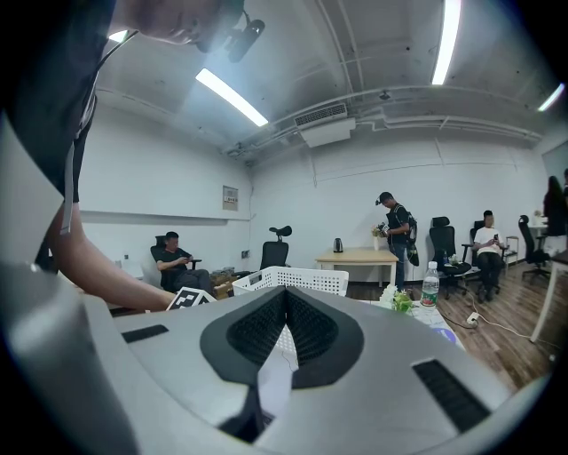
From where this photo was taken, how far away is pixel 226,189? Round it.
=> 302cm.
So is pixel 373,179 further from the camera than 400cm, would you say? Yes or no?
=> No.
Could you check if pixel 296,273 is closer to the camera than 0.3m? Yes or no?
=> No.
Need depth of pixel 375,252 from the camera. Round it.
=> 168cm.
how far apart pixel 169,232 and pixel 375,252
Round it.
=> 308cm.
